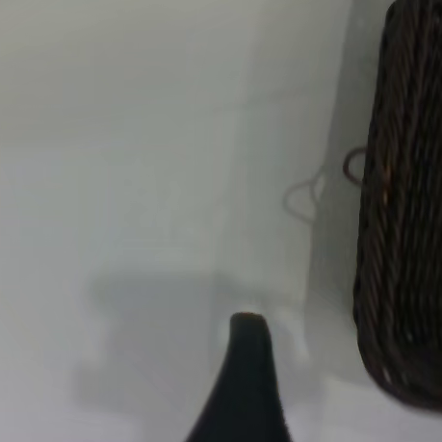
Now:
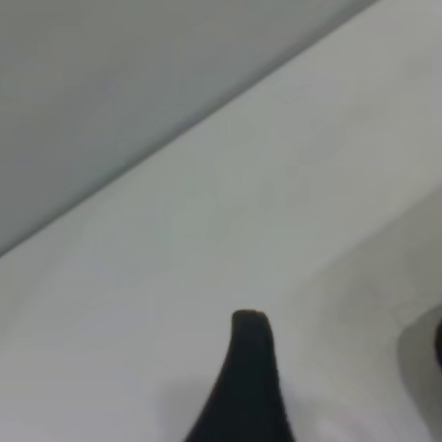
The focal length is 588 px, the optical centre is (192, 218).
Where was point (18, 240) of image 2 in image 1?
out of view
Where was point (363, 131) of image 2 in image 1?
out of view
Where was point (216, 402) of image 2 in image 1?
on the gripper
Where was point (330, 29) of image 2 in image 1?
out of view
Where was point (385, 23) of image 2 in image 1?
out of view
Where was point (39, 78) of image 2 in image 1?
out of view
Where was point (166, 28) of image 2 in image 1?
out of view
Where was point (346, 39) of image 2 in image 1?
out of view
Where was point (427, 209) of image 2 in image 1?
out of view
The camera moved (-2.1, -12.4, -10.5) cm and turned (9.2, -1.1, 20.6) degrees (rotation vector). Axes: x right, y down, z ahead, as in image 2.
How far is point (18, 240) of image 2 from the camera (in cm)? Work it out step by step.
In image 1: out of view, so can't triangulate
Depth ≈ 54.2 cm
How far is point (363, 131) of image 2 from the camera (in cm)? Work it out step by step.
In image 1: out of view, so can't triangulate
Depth ≈ 52.0 cm
